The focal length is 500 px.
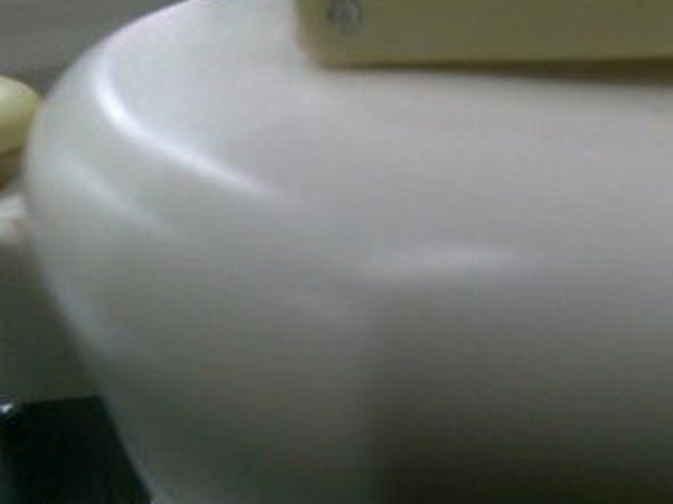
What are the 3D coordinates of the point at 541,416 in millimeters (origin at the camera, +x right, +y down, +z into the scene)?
(19, 15, 43)

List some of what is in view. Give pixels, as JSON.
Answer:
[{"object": "white wall", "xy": [477, 315]}]

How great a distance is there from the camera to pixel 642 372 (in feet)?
0.136

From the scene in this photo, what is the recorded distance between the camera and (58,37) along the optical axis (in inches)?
47.19

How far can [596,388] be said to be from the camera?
42 mm

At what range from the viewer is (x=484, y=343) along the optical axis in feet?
0.148

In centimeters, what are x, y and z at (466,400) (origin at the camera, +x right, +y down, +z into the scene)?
(1.2, 1.4, 4.5)

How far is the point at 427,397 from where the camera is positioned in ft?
0.151

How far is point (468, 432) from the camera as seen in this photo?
4.5 centimetres

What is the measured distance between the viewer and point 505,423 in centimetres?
4.4

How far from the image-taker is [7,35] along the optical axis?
3.766 ft
